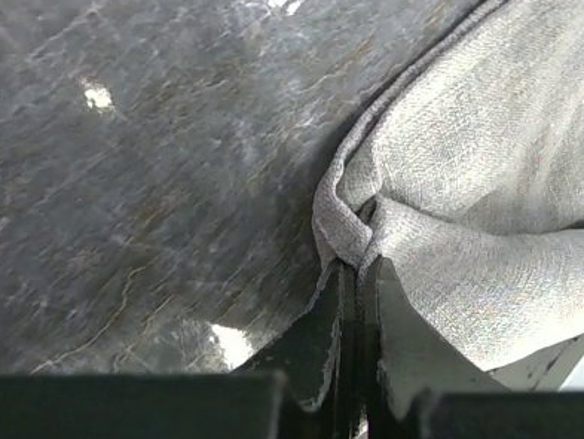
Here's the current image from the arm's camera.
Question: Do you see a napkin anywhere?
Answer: yes

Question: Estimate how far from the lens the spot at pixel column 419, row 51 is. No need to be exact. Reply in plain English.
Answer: 144 mm or so.

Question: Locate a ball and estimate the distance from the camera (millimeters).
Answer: I'd need a view that shows the ball, and this one doesn't.

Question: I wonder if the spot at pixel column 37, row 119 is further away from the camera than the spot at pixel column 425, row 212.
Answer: no

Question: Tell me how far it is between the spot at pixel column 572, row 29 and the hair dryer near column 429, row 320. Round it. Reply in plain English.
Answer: I can't tell, because I don't see any hair dryer.

